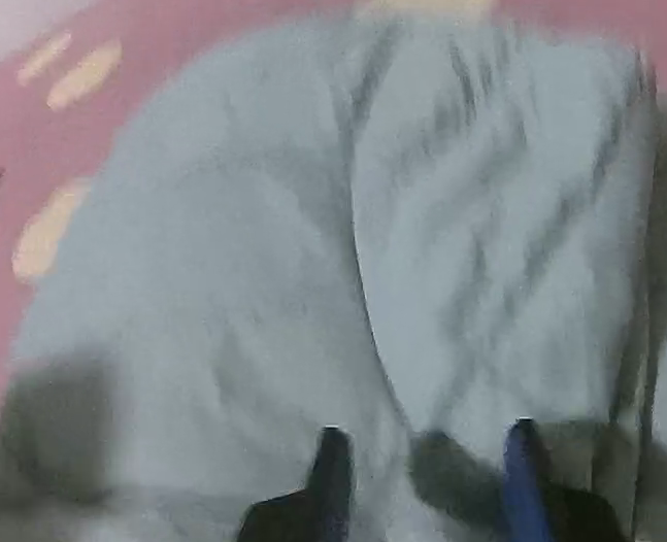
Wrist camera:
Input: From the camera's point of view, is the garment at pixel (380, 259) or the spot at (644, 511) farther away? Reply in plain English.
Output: I think the garment at pixel (380, 259).
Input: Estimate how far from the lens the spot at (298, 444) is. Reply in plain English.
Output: Roughly 17.7cm from the viewpoint.
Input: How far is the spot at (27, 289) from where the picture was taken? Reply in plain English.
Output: It's about 38.6cm away.
